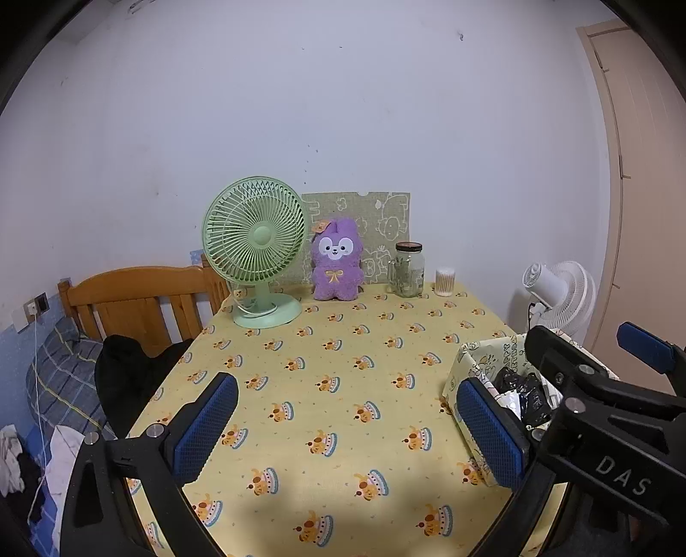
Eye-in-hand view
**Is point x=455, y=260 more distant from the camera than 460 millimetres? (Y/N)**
Y

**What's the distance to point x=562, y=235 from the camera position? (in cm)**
It's about 78.0 centimetres away.

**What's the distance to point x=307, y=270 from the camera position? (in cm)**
About 78.4 centimetres from the camera.

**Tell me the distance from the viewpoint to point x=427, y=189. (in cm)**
Estimated at 71.4 centimetres.

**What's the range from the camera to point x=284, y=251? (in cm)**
It's about 52.4 centimetres away.

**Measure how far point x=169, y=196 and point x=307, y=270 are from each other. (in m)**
Around 0.517 metres.

